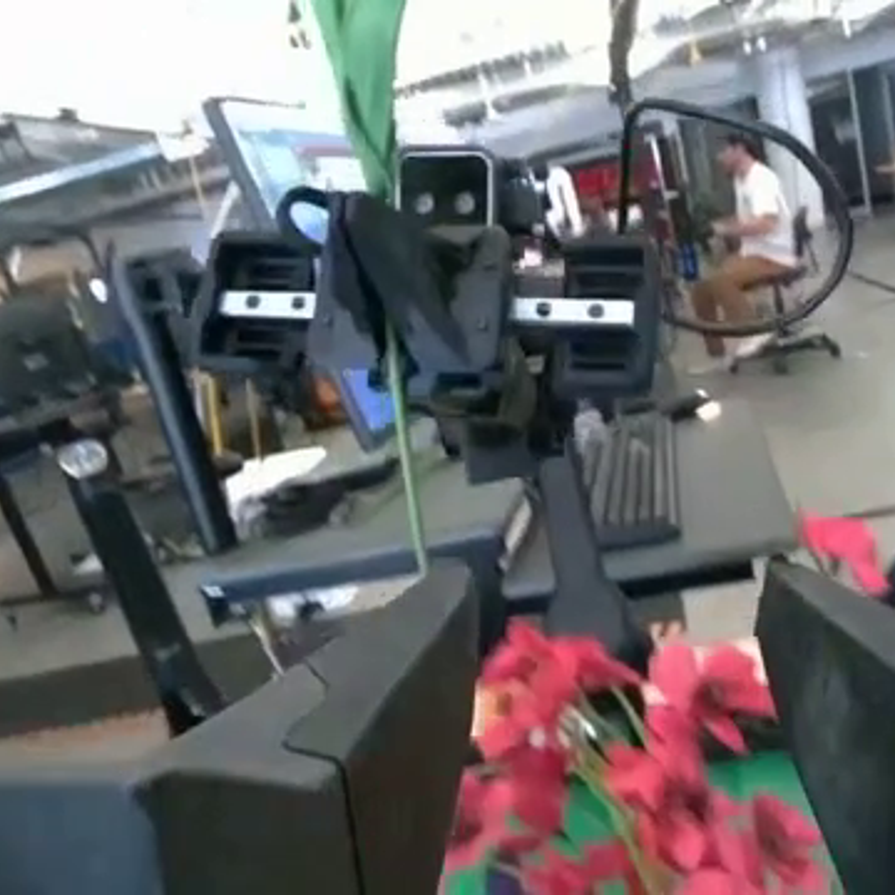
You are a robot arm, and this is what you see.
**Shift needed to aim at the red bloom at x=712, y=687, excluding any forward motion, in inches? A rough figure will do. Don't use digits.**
Right one inch, then down three inches

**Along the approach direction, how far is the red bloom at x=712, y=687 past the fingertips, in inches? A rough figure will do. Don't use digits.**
Four inches

